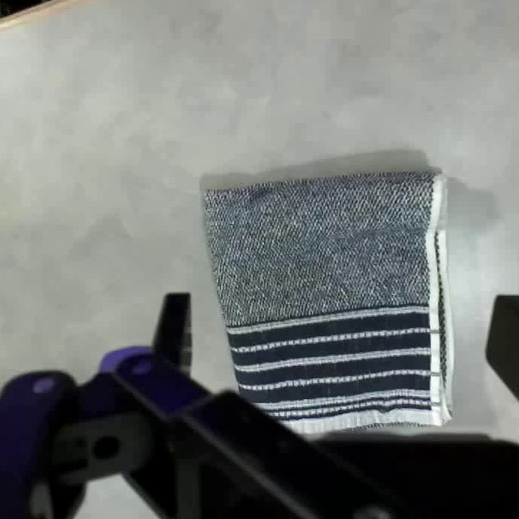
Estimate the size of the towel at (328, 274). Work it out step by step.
Actual span ≈ 24.2 cm
Edges: (323, 178), (338, 429)
Apparent span = √((338 − 323)² + (429 − 178)²) = 251 px
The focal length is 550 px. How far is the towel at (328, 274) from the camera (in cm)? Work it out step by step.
Depth = focal length × actual span / apparent span = 550 × 24.2 / 251 = 53.0 cm
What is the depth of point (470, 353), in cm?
53.3
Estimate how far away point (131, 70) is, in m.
0.51
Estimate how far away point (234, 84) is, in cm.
49.6
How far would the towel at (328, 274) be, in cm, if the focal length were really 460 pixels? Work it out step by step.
Depth = focal length × actual span / apparent span = 460 × 24.2 / 251 = 44.4 cm
